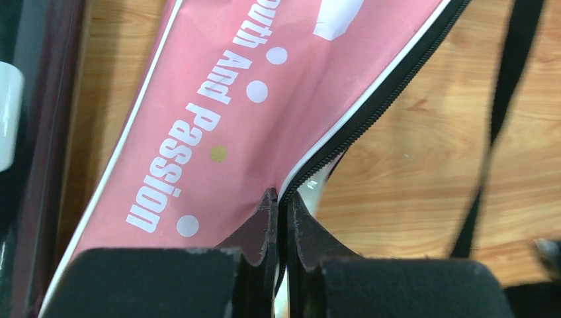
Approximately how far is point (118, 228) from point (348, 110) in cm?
14.5

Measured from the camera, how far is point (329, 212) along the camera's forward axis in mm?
221

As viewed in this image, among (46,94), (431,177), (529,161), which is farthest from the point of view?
(529,161)

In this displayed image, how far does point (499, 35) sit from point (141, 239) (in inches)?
13.61

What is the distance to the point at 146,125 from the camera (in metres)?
0.169

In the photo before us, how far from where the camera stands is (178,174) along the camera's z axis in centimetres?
17.0

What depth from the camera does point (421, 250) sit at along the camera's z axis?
24.9 centimetres

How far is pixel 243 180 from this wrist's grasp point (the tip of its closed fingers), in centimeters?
3.4

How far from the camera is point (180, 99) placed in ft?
0.566

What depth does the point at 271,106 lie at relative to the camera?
6.82 inches

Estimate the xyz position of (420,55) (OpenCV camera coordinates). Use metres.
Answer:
(0.060, -0.048, 0.127)

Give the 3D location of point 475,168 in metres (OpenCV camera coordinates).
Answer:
(0.176, 0.006, 0.264)

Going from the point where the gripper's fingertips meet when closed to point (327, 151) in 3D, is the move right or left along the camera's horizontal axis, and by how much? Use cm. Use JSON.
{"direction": "right", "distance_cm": 2.0}

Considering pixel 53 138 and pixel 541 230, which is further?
pixel 541 230

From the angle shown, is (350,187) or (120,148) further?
(350,187)

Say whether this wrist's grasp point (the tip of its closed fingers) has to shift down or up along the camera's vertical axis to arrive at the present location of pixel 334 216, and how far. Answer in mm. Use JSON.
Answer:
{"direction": "down", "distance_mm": 25}

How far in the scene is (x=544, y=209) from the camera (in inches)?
11.55

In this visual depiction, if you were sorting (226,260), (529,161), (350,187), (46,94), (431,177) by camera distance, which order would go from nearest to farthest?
(226,260) < (46,94) < (350,187) < (431,177) < (529,161)

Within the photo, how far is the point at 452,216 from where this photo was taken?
0.258 m

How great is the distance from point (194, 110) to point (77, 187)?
85 mm

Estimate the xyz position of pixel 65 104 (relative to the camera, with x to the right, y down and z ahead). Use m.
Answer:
(-0.124, -0.032, 0.159)

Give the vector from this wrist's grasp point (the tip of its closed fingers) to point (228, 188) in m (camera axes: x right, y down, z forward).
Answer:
(-0.033, -0.001, 0.023)

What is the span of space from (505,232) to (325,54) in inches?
10.16

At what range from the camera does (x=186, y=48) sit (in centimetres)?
17.5

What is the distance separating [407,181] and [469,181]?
7.0 cm

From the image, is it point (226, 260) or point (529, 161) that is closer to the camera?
point (226, 260)

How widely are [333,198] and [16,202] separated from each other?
0.195 meters
